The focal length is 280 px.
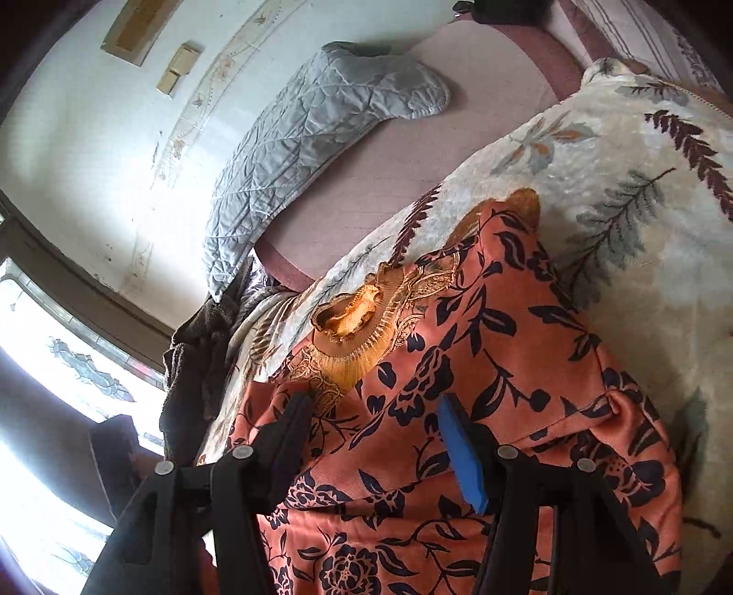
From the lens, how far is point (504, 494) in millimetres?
55

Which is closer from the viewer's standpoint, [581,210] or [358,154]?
[581,210]

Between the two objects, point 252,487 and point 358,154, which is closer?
point 252,487

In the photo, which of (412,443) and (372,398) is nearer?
(412,443)

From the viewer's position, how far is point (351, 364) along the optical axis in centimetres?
31.2

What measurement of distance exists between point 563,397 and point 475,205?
0.834ft

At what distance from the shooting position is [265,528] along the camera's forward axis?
26.3cm

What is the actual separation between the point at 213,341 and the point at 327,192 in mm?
506

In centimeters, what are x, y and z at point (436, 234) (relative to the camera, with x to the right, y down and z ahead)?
(7.9, -10.9, 32.8)

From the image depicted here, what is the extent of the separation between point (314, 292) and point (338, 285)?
9.1 cm

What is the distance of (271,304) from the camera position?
647 millimetres

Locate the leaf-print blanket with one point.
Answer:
(641, 256)

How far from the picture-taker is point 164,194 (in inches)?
28.20

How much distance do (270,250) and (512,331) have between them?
21.43 inches

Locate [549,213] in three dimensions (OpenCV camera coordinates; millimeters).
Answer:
(161, -100, 205)

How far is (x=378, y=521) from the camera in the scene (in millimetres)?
161

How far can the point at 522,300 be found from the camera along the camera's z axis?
0.151m

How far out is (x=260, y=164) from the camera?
392 millimetres

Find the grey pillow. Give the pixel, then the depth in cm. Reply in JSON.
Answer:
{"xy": [316, 137], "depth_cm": 35.5}
